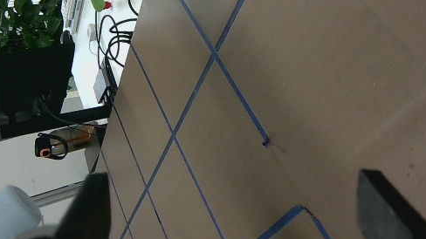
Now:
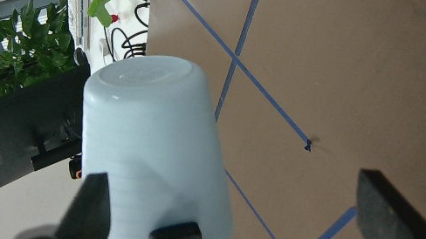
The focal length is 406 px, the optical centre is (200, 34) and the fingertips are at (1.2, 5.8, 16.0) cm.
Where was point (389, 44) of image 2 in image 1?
[352, 53]
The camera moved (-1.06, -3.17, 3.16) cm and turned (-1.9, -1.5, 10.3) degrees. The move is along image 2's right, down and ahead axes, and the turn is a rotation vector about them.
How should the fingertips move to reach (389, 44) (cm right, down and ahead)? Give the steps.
In image 1: (352, 53)
Lens distortion: small
Corrected for the turn = (352, 53) rotated by (1.9, 1.5, -10.3) degrees = (364, 11)
Disparity in y = 11 - 44 = -33 px
Pixels from centre = 11 - 34 = -23 px
Depth = (focal length · move down - pixels from centre · move ahead) / disparity = (406 · (-3.17) - (-23) · 3.16) / (-33) = (-1287.02 - (-72.68)) / (-33) = -1214.34 / (-33) = 36.8 cm
Right of the camera = (x - centre x) · depth / focal length = (389 - 200) · 36.8 / 406 = 17.1 cm
Down from the camera = (y - centre y) · depth / focal length = (44 - 34) · 36.8 / 406 = 0.9 cm
From the fingertips = (right, down, depth) - fingertips = (17.1, 0.9, 36.8) - (1.2, 5.8, 16.0) = (15.9, -4.9, 20.8) cm
Would closing now pinch that exact spot? no
